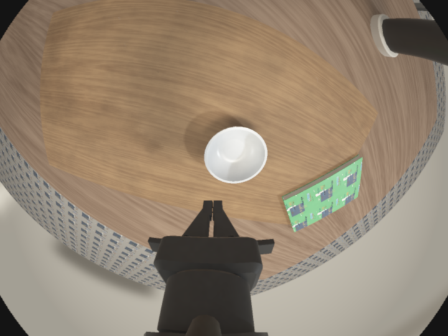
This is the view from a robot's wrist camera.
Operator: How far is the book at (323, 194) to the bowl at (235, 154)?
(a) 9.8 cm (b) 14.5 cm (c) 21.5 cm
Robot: c
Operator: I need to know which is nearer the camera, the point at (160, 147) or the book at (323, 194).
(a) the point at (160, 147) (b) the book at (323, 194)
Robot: a
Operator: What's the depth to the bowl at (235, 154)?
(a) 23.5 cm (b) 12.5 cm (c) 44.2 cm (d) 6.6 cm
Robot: a
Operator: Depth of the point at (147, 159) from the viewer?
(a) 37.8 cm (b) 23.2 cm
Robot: b
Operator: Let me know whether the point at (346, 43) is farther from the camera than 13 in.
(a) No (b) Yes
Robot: a
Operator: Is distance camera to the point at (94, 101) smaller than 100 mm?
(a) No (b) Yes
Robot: a
